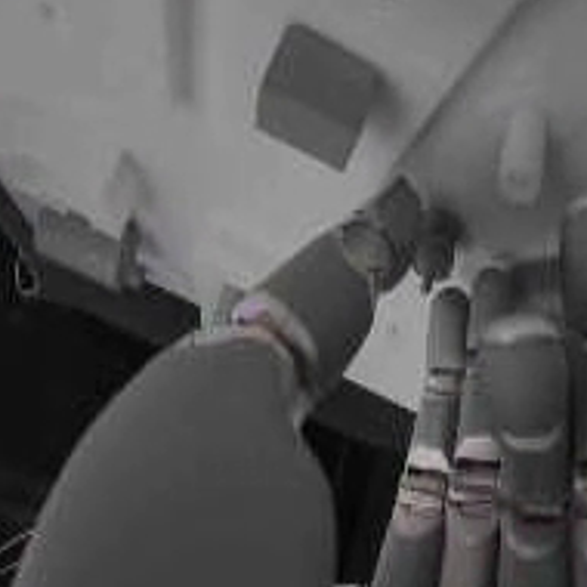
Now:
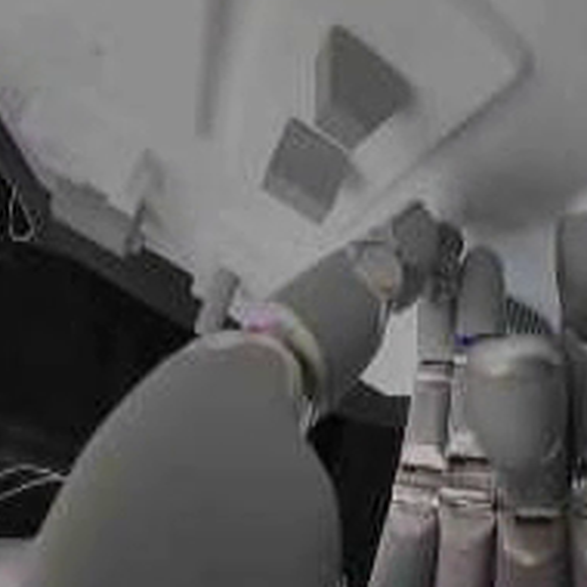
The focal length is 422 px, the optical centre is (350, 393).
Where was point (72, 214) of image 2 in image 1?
[61, 250]
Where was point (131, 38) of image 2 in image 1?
out of view
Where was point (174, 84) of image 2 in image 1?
[136, 28]
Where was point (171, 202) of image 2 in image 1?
[163, 216]
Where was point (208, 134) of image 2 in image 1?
[190, 101]
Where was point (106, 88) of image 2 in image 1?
[64, 65]
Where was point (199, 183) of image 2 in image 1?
[189, 180]
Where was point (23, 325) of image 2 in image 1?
[37, 384]
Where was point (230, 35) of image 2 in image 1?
out of view
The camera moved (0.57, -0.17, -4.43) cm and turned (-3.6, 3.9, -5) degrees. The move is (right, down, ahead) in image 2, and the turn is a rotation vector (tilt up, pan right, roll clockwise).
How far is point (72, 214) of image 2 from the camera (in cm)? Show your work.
In image 1: (61, 250)
Lens distortion: too large to triangulate
Depth: about 23.0 cm
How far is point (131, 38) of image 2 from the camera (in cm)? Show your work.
In image 1: out of view, so can't triangulate
Depth: about 10.5 cm
